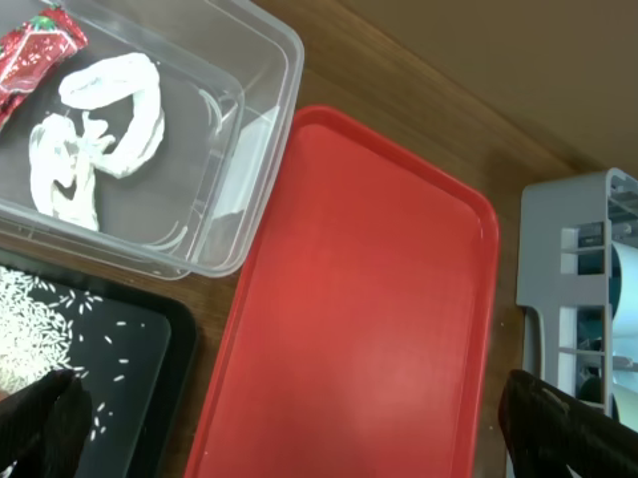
The estimated depth of the point at column 209, row 413 from the camera is 33 centimeters.
From the viewpoint of this photo, the point at column 79, row 235 is 26 centimeters away.
The point at column 204, row 145 is at a depth of 36 centimeters.
The distance from the point at column 398, row 278 to the point at column 352, row 444 is 17 centimeters.
A straight line from the point at column 435, row 77 to the point at column 71, row 348 would be 48 centimeters long.
Seen from the camera, the point at column 435, row 77 lies at a depth of 53 centimeters.
